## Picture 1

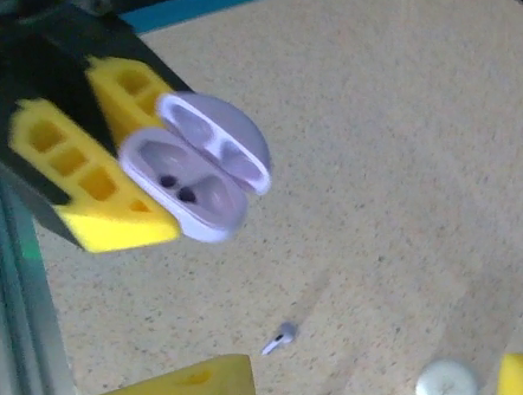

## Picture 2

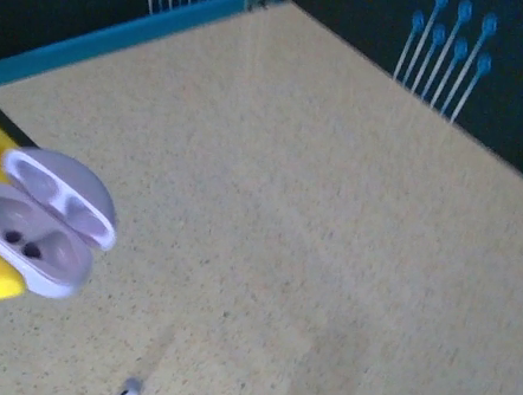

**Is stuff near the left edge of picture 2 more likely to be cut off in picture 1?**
No.

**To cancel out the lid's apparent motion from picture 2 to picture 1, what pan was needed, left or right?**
Right.

